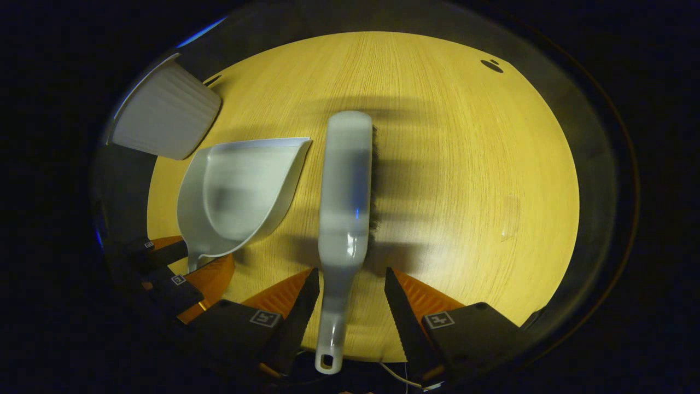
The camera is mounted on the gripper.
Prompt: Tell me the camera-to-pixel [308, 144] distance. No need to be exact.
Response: 169 mm

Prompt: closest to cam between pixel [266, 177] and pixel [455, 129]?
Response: pixel [455, 129]

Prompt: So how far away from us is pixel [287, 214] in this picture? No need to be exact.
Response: 170 mm

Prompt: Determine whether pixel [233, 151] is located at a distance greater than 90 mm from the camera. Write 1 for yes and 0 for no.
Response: 1

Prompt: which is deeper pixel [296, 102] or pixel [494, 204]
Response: pixel [296, 102]

